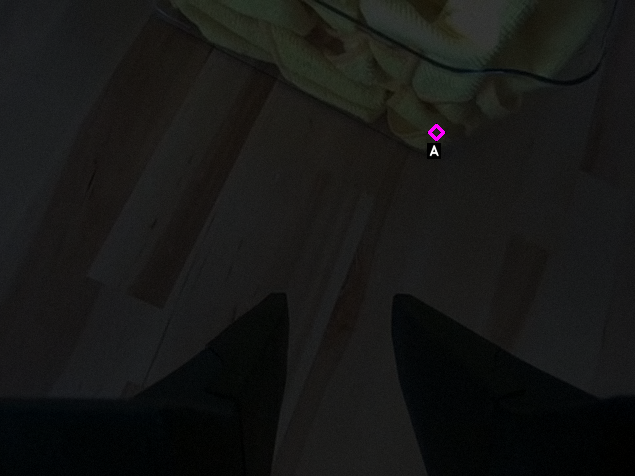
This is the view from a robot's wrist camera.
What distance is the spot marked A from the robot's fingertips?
About 17.7cm
